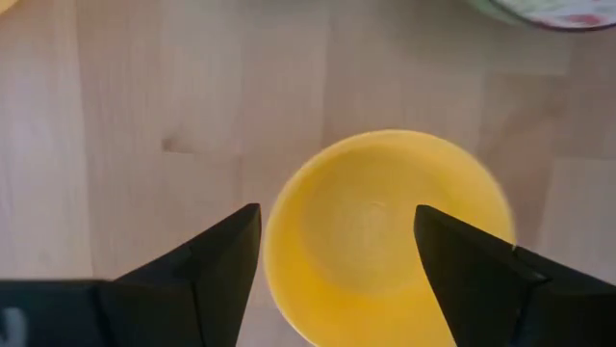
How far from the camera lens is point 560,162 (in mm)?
182

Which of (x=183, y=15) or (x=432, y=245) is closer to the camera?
(x=432, y=245)

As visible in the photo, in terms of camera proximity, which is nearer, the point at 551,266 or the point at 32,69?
the point at 551,266

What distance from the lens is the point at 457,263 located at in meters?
0.08

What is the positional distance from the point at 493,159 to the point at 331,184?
0.312 feet

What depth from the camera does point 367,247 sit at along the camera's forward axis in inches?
7.39

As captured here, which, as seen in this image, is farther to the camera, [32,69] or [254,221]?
[32,69]

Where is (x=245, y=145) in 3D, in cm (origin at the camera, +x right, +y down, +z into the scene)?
(-3.4, -1.7, 17.5)

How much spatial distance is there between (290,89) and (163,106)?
0.07 metres

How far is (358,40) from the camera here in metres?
0.17

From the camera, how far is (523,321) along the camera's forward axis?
0.06m

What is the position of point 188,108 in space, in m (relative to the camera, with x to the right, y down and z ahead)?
(-0.065, -0.037, 0.171)

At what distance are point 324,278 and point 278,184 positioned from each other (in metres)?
0.06

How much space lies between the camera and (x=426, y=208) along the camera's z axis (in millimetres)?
104

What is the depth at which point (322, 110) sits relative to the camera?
173mm

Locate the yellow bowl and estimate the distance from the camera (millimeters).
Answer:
(386,231), 186 millimeters

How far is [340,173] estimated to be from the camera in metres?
0.18

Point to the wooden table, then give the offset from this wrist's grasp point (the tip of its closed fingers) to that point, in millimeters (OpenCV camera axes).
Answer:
(115, 125), offset (-116, -46, 62)
